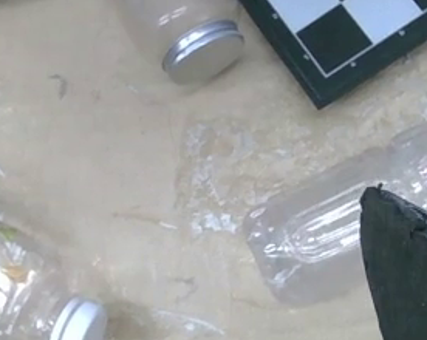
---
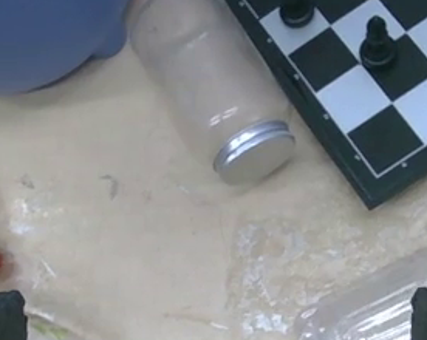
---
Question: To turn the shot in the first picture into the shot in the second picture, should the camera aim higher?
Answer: Yes

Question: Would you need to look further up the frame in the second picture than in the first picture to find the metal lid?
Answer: No

